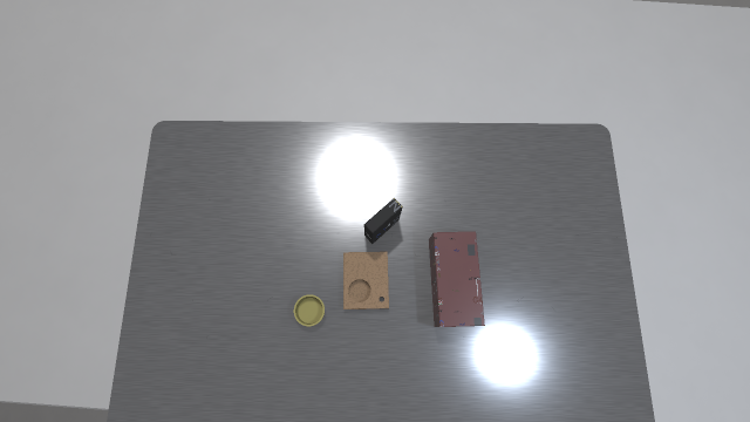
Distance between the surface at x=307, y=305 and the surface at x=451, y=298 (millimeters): 177
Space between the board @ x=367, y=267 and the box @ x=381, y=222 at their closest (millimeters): 12
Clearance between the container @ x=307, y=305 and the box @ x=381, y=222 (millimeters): 95
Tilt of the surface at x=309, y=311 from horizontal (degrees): 0
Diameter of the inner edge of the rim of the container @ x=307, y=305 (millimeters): 33
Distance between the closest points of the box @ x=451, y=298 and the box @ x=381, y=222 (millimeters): 46
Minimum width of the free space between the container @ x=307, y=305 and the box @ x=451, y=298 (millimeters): 133
